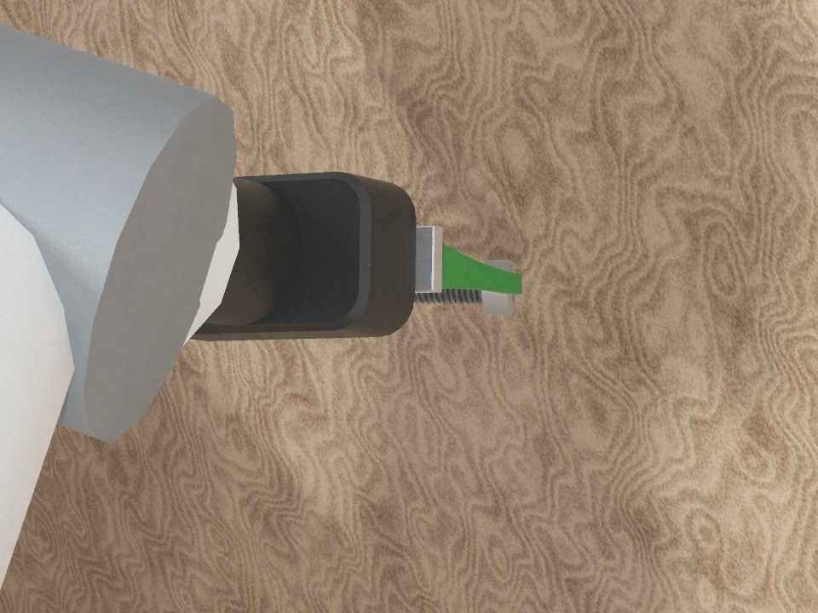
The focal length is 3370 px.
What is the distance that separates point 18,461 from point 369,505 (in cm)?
56.1

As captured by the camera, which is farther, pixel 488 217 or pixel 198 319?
pixel 488 217

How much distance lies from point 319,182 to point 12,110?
0.536 ft

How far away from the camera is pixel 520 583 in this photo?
1287 mm

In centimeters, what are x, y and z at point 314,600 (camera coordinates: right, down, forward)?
(-4.1, 12.7, 145.0)

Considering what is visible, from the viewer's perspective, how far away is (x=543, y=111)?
45.04 inches

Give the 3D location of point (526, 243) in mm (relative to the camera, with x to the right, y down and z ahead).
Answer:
(41, -22, 1187)

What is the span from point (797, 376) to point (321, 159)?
0.278 meters

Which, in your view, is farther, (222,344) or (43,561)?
(43,561)

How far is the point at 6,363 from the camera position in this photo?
826 millimetres

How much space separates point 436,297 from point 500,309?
0.022m

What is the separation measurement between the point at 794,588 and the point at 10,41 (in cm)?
36.9

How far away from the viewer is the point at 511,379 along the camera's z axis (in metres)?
1.233

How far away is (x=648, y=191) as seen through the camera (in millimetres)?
1109

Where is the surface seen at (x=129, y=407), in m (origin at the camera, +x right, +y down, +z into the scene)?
(-0.076, 0.027, 0.912)

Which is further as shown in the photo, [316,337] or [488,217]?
[488,217]

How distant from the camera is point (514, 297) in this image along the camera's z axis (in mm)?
1131

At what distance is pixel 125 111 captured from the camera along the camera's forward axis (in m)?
0.871

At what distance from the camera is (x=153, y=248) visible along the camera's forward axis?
2.902ft

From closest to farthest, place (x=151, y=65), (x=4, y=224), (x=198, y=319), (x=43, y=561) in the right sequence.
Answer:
1. (x=4, y=224)
2. (x=198, y=319)
3. (x=151, y=65)
4. (x=43, y=561)

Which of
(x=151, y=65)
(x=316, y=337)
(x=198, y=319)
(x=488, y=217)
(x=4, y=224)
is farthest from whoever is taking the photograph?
(x=151, y=65)

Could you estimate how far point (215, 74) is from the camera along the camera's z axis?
52.73 inches

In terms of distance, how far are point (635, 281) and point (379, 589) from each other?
29.9 centimetres
